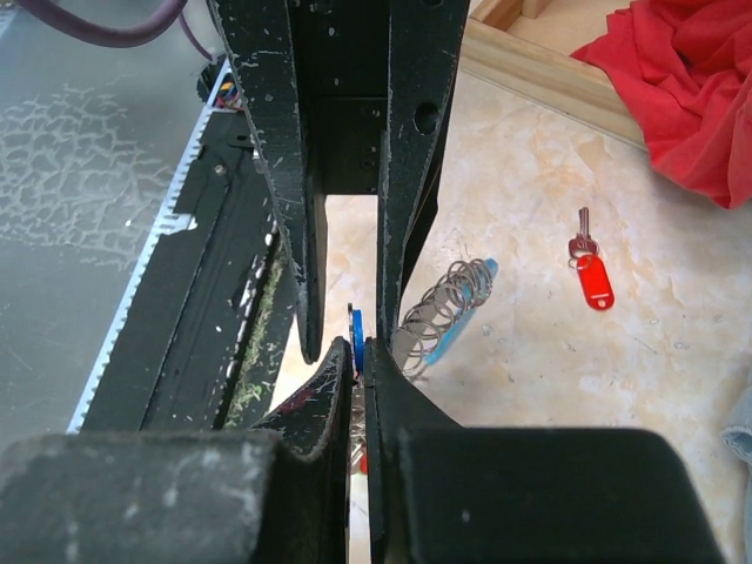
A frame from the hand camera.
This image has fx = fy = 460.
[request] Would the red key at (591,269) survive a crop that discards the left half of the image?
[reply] Yes
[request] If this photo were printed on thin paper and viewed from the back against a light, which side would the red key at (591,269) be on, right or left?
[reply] Left
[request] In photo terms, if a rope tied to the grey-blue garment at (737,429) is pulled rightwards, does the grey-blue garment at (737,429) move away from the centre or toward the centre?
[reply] Away from the centre
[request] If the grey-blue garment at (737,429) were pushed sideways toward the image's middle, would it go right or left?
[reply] Left
